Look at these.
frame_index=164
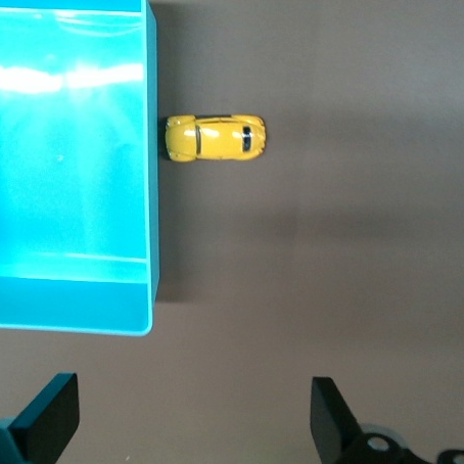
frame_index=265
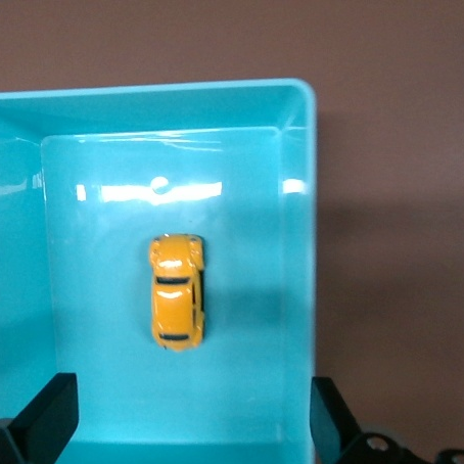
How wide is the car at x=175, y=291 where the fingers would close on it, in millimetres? 44
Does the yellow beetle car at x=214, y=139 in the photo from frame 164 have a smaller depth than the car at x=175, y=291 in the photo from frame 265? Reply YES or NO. NO.
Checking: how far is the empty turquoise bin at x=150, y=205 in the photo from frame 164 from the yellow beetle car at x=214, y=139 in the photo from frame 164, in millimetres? 97
